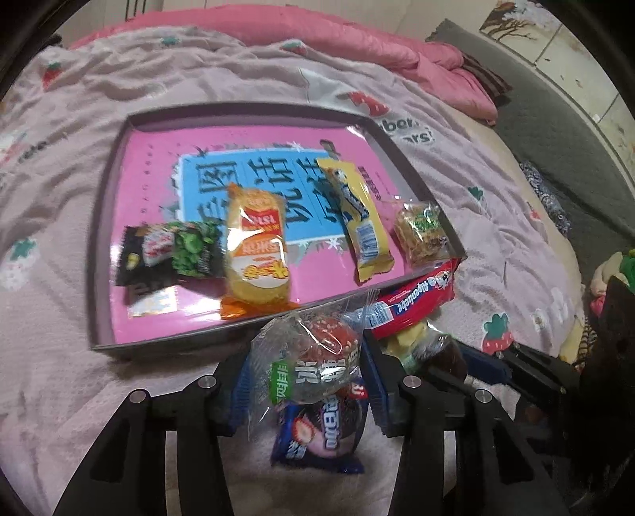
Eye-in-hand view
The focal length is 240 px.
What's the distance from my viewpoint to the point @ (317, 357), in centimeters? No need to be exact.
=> 9 cm.
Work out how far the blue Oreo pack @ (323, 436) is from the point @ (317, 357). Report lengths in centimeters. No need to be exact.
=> 6 cm.
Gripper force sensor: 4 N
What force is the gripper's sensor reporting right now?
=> The gripper force sensor reports 4 N.
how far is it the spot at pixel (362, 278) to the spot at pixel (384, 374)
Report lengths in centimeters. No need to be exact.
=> 11 cm.
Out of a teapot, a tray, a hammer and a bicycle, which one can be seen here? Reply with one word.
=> Tray
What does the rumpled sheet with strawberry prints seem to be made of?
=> It seems to be made of soft fabric.
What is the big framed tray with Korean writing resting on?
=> On the strawberry-print bedding
